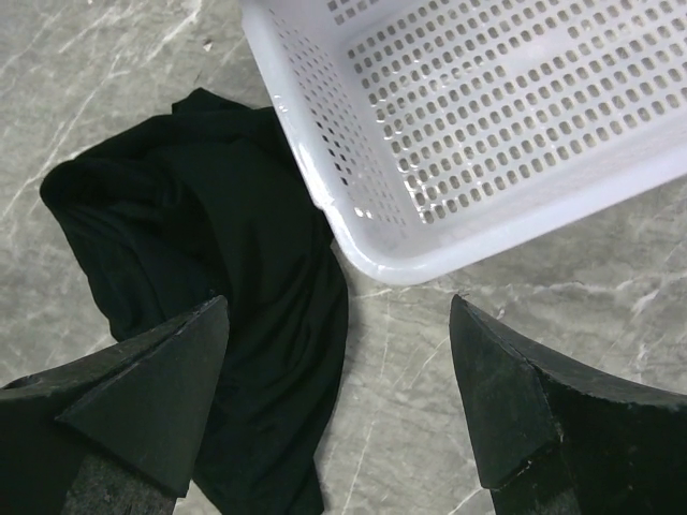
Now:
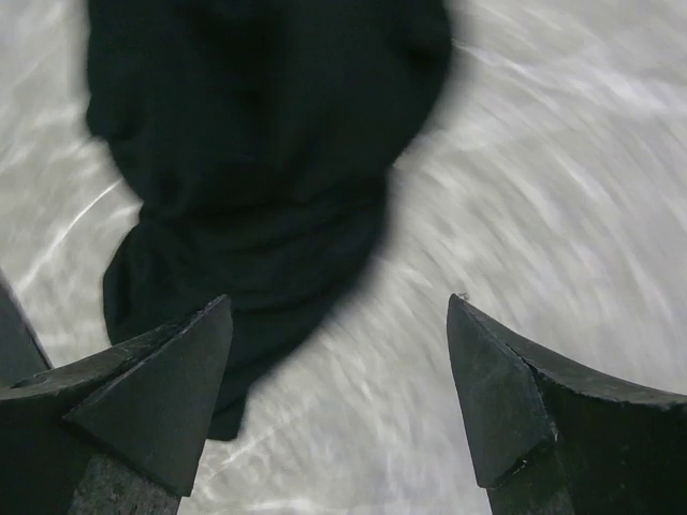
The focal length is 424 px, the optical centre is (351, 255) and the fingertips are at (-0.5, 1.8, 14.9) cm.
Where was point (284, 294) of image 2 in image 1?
[296, 368]
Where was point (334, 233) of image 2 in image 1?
[303, 307]
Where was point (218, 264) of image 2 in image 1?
[240, 377]
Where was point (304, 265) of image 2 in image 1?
[298, 340]
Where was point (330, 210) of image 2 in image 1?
[289, 293]
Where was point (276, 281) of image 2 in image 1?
[285, 363]
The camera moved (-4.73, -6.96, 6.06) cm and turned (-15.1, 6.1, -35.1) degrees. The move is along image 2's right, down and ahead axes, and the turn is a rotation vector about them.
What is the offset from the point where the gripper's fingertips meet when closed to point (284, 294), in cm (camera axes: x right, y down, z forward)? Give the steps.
Same point in image 1: (296, 368)
Lens distortion: small
Without the rotation = (296, 368) rotated by (15.1, -6.1, 35.1) degrees = (231, 196)
Disparity in y = 196 - 294 = -98 px
Pixels from centre = 196 - 255 = -59 px
Depth = (focal length × move down - pixels from centre × move ahead) / disparity = (424 × (-6.96) - (-59) × 6.06) / (-98) = (-2951.04 - (-357.54)) / (-98) = -2593.5 / (-98) = 26.5 cm
Right of the camera = (x - centre x) × depth / focal length = (284 - 351) × 26.5 / 424 = -4.2 cm
Down from the camera = (y - centre y) × depth / focal length = (294 - 255) × 26.5 / 424 = 2.4 cm
From the fingertips = (right, down, depth) - fingertips = (-4.2, 2.4, 26.5) - (-0.5, 1.8, 14.9) = (-3.7, 0.6, 11.6) cm
If I closed now, would that point be between the fingertips? no
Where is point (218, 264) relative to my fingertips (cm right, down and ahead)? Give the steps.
Same point in image 1: (240, 377)
Lens distortion: small
Without the rotation = (240, 377) rotated by (15.1, -6.1, 35.1) degrees = (177, 171)
Disparity in y = 171 - 264 = -93 px
Pixels from centre = 171 - 255 = -84 px
Depth = (focal length × move down - pixels from centre × move ahead) / disparity = (424 × (-6.96) - (-84) × 6.06) / (-93) = (-2951.04 - (-509.04)) / (-93) = -2442 / (-93) = 26.3 cm
Right of the camera = (x - centre x) × depth / focal length = (218 - 351) × 26.3 / 424 = -8.2 cm
Down from the camera = (y - centre y) × depth / focal length = (264 - 255) × 26.3 / 424 = 0.6 cm
From the fingertips = (right, down, depth) - fingertips = (-8.2, 0.6, 26.3) - (-0.5, 1.8, 14.9) = (-7.7, -1.2, 11.4) cm
If I closed now, would that point be between the fingertips? no
